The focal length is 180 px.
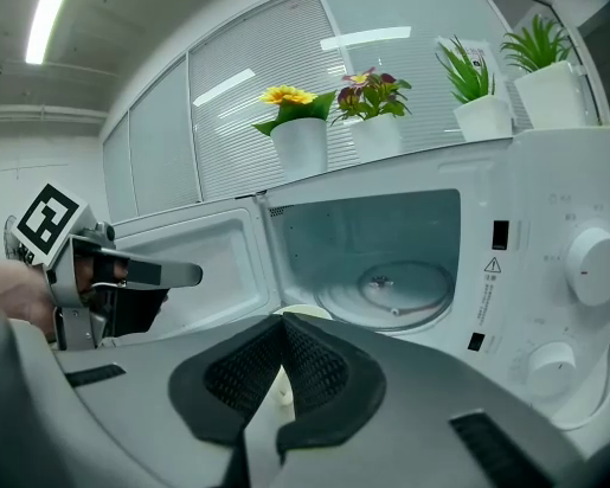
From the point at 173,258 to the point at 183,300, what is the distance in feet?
0.241

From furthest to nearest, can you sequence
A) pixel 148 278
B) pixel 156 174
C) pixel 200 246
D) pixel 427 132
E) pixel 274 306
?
1. pixel 156 174
2. pixel 427 132
3. pixel 274 306
4. pixel 200 246
5. pixel 148 278

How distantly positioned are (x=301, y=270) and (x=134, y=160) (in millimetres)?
2081

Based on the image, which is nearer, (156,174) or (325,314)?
(325,314)

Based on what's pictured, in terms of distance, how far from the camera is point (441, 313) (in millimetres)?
212

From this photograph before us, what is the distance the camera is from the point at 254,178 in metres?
0.942

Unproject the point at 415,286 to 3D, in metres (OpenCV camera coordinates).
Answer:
(0.194, 0.076, 0.294)

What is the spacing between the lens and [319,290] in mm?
336

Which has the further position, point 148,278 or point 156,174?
point 156,174

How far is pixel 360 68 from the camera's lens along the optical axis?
2.034 feet

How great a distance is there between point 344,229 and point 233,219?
307 millimetres

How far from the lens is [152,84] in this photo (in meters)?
0.913

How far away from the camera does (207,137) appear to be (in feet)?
3.076

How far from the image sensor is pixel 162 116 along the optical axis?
98.5 cm

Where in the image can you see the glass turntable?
[393, 281]

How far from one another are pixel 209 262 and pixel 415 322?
0.321 m

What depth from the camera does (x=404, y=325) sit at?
21.2cm

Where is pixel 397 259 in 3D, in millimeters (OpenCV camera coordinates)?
(215, 40, 400)
